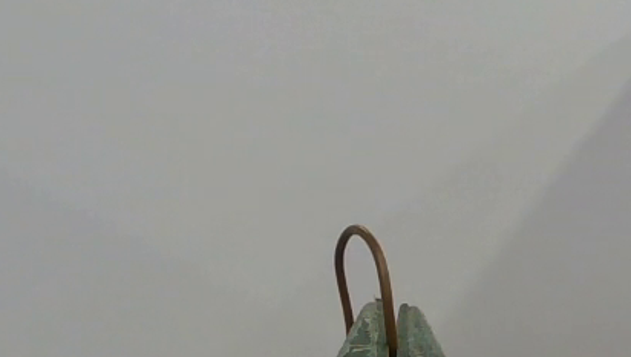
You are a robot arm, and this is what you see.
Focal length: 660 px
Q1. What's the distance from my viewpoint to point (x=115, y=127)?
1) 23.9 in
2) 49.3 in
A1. 1

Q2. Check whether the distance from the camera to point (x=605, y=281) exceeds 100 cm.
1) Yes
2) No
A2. 2

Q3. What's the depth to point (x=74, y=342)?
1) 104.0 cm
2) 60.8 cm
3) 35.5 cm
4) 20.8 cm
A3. 2

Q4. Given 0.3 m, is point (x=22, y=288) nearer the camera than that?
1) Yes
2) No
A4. 2

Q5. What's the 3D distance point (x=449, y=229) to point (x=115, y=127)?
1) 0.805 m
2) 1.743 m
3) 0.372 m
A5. 3

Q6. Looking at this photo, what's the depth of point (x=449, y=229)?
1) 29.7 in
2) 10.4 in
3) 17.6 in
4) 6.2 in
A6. 1

